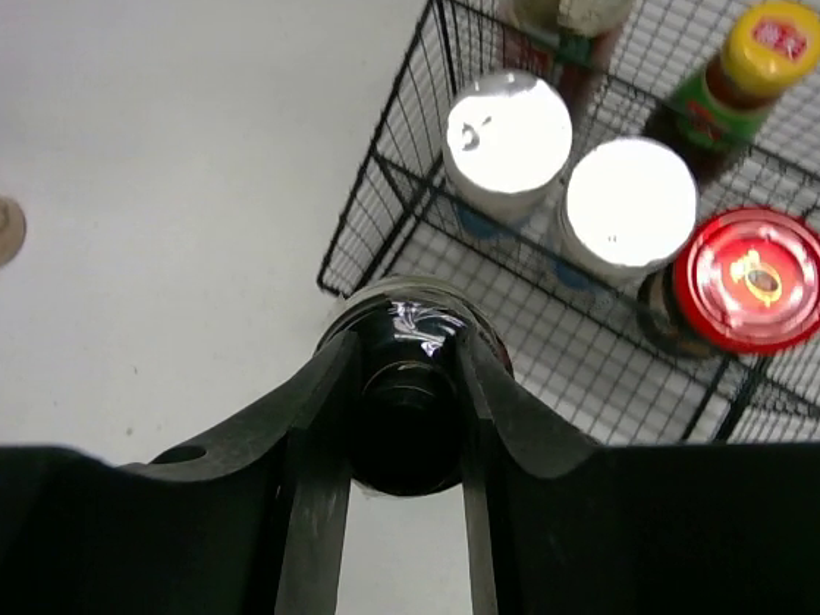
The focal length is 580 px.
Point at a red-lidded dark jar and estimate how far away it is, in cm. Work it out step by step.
Pixel: (751, 285)
Edge pixels: (734, 209), (741, 353)
Size in the image = √((741 - 734)² + (353 - 209)²) = 144 px
Real size ≈ 6.2 cm
Depth = focal length · real size / size in the image = 580 · 6.2 / 144 = 25.0 cm
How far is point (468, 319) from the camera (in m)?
0.15
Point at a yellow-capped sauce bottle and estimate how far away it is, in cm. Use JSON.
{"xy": [773, 46], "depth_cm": 20.7}
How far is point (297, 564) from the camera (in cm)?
7.3
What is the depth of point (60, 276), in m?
0.48
